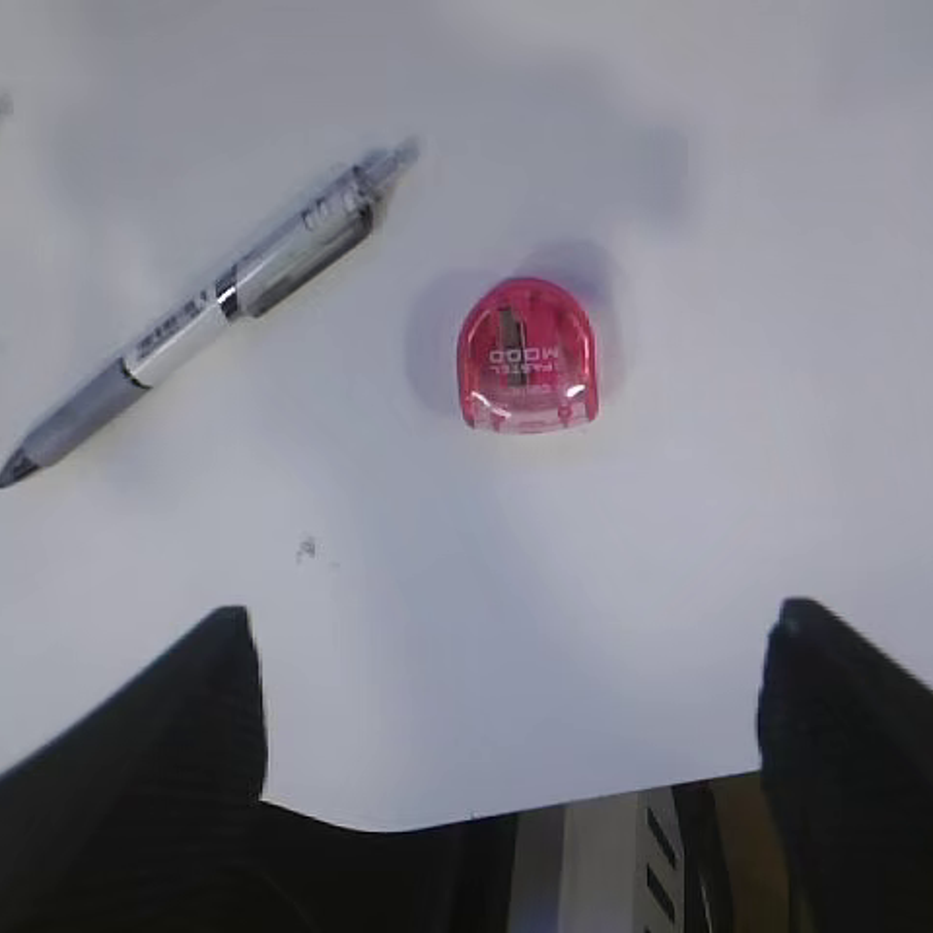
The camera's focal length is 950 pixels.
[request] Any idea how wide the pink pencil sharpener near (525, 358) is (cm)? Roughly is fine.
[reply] 4
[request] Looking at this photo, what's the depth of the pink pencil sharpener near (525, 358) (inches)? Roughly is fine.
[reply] 10
